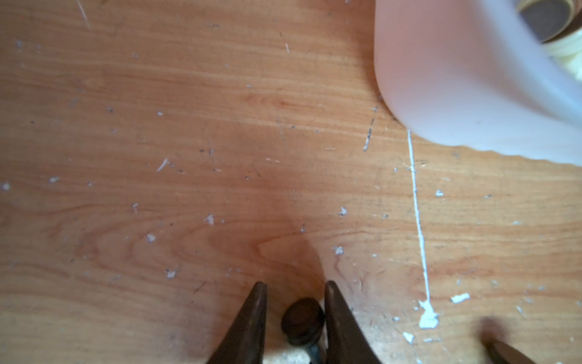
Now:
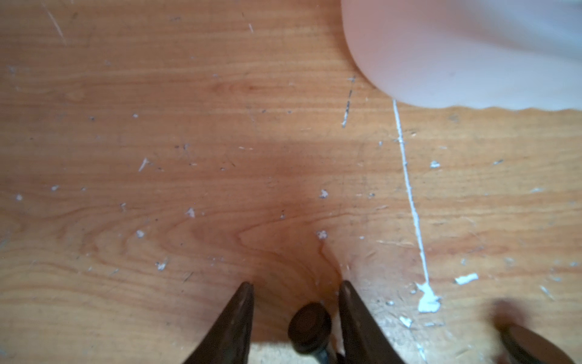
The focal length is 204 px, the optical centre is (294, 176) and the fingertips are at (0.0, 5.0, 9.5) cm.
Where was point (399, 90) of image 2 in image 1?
[421, 126]
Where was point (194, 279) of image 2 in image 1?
[206, 289]
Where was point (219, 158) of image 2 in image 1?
[245, 167]
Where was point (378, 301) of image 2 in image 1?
[385, 317]
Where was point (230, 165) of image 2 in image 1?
[255, 175]
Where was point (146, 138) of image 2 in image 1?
[169, 138]
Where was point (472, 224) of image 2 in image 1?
[466, 248]
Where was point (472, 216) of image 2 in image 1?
[467, 241]
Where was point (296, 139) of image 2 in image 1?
[321, 157]
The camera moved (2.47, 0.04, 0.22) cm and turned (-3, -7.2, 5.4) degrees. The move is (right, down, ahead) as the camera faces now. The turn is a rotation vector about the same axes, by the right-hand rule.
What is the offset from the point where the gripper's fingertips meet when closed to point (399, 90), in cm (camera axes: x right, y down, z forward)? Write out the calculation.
In image 1: (421, 126)
Lens distortion: small
With the camera's turn undone = (421, 126) rotated by (3, 7.2, -5.4) degrees = (456, 95)
Parallax in x = 456 - 399 = 57 px
Pixels from centre = 456 - 294 = 162 px
Depth = (focal length · move right - pixels from centre · move ahead) / parallax = (204 · 2.47 - 162 · 0.22) / 57 = (503.88 - 35.64) / 57 = 468.24 / 57 = 8.2 cm
Right of the camera ≈ 4.2 cm
Down from the camera ≈ -3.2 cm
From the fingertips = (right, down, depth) - fingertips = (4.2, -3.2, 8.2) - (0.0, 5.0, 9.5) = (4.2, -8.2, -1.3) cm
Would closing now pinch that exact spot? no
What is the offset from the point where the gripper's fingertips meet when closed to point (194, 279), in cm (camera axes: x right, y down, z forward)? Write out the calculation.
In image 1: (206, 289)
Lens distortion: small
With the camera's turn undone = (206, 289) rotated by (3, 7.2, -5.4) degrees = (246, 277)
Parallax in x = 246 - 194 = 52 px
Pixels from centre = 246 - 294 = -48 px
Depth = (focal length · move right - pixels from centre · move ahead) / parallax = (204 · 2.47 - (-48) · 0.22) / 52 = (503.88 - (-10.56)) / 52 = 514.44 / 52 = 9.9 cm
Right of the camera ≈ -4.8 cm
Down from the camera ≈ 4.7 cm
From the fingertips = (right, down, depth) - fingertips = (-4.8, 4.7, 9.9) - (0.0, 5.0, 9.5) = (-4.8, -0.3, 0.4) cm
Would closing now pinch that exact spot? maybe
